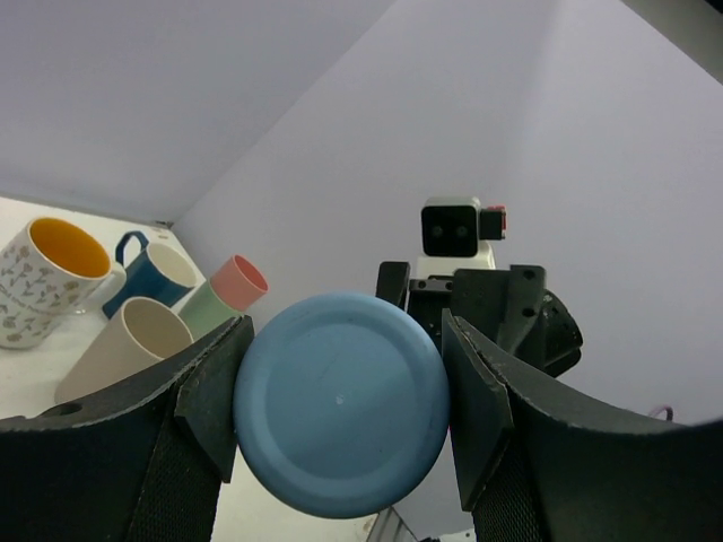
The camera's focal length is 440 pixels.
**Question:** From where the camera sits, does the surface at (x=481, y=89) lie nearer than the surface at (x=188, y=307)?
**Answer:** No.

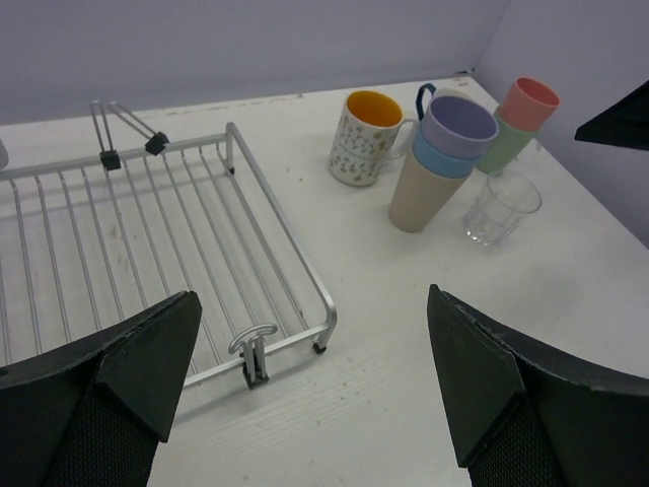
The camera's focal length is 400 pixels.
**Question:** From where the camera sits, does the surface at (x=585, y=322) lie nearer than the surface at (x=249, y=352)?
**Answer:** No.

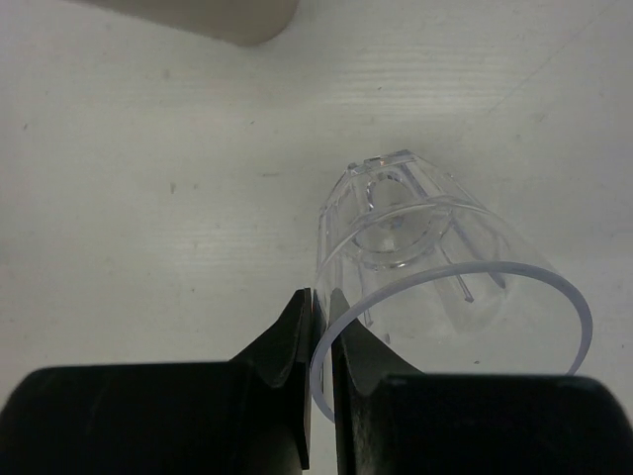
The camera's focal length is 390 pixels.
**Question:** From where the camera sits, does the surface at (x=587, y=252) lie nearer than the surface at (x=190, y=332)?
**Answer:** Yes.

